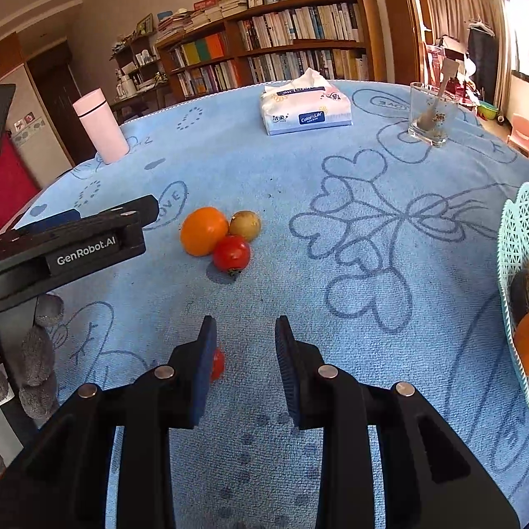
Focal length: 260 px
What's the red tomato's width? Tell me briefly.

Close to 2.8 centimeters.

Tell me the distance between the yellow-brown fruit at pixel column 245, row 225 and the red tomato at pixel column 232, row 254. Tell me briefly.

Approximately 2.8 centimeters.

